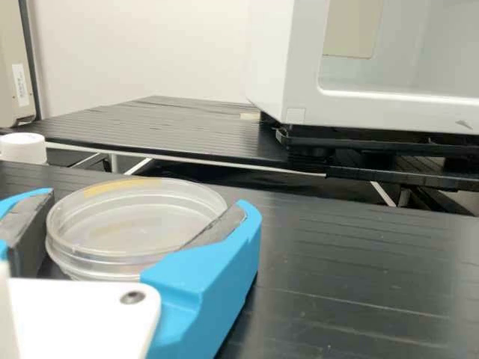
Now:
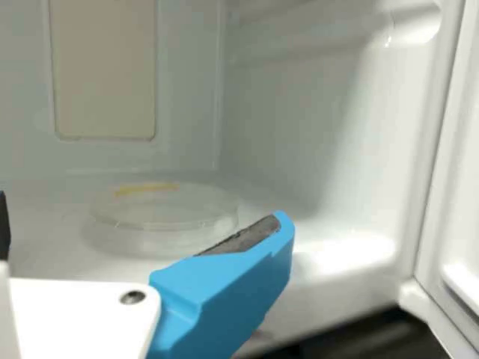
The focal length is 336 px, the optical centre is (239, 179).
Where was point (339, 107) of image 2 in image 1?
out of view
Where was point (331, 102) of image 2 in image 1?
out of view
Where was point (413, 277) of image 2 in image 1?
out of view
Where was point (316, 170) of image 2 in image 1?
out of view
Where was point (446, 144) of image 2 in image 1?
out of view
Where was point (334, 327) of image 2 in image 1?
out of view
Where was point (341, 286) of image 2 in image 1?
out of view
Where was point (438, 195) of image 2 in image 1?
out of view
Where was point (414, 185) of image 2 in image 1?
out of view
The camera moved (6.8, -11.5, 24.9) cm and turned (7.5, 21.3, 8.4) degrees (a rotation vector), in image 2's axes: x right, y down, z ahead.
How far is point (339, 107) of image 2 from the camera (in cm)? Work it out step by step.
Same point in image 1: out of view, so can't triangulate
Depth by eye ~ 25.6 cm
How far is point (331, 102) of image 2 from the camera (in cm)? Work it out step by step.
Same point in image 1: out of view, so can't triangulate
Depth by eye ~ 26.4 cm
